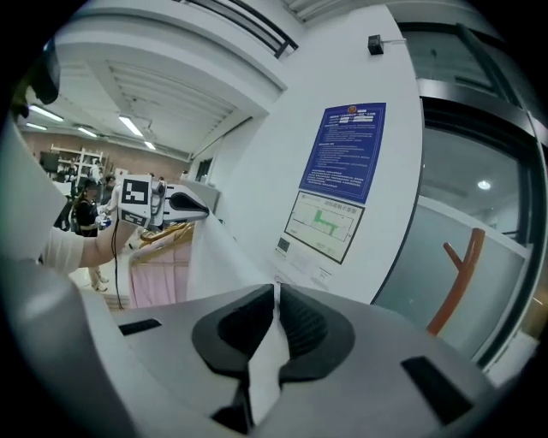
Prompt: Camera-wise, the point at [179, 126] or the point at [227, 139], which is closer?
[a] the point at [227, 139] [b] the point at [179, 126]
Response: [a] the point at [227, 139]

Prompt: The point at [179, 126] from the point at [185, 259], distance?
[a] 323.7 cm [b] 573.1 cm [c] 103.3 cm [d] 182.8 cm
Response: [a] 323.7 cm

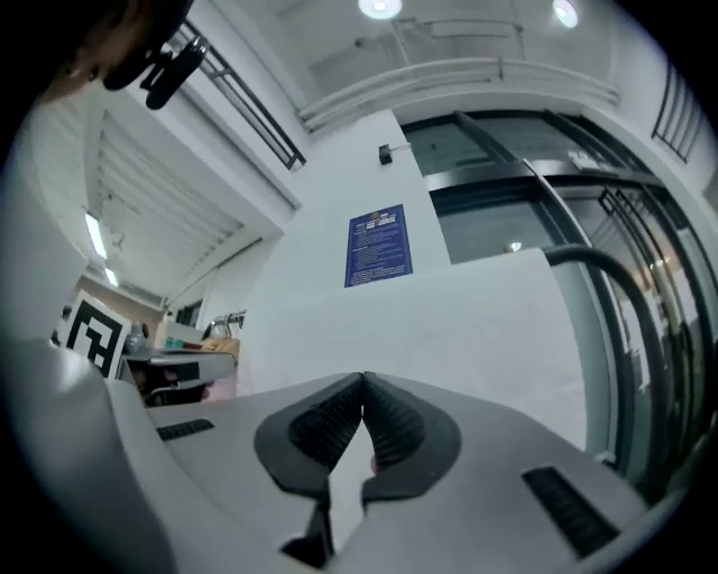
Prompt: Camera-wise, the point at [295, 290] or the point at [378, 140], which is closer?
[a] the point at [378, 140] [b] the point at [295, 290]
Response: [b] the point at [295, 290]

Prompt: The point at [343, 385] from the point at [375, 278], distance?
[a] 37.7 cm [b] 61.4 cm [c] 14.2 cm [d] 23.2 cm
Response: [b] 61.4 cm

